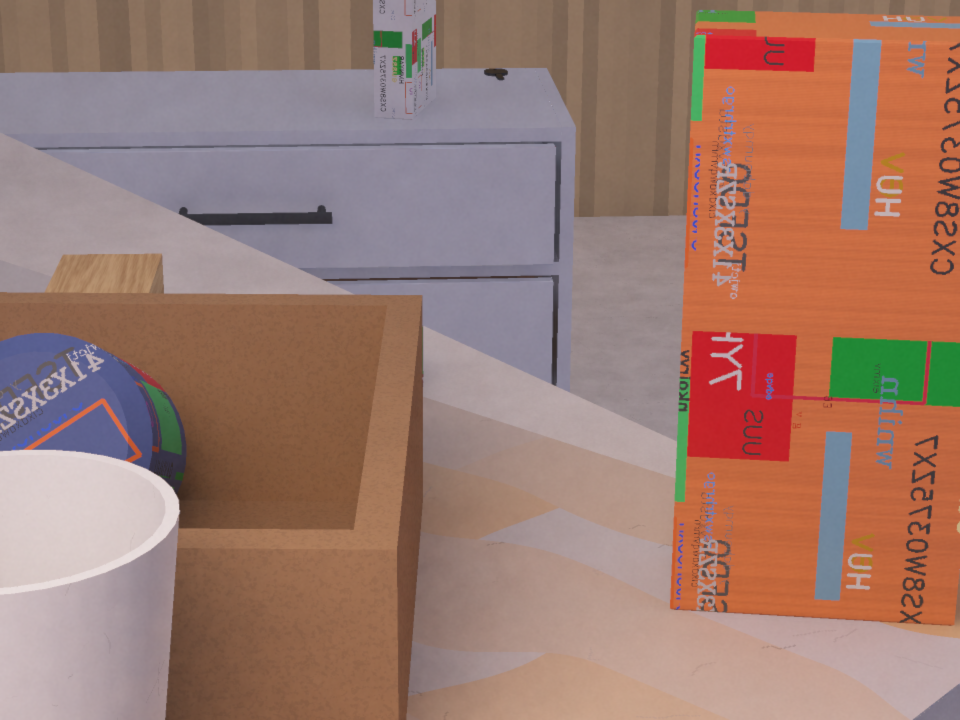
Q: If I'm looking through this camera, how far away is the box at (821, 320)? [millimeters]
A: 592 mm
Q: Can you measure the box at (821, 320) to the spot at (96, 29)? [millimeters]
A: 3420 mm
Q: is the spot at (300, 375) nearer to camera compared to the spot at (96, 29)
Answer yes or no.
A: yes
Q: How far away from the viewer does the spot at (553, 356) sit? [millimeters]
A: 2013 mm
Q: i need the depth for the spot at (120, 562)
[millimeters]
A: 420 mm
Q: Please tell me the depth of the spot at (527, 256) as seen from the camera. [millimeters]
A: 1928 mm
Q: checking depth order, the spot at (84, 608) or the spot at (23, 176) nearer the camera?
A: the spot at (84, 608)
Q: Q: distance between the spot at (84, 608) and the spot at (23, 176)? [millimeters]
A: 740 mm
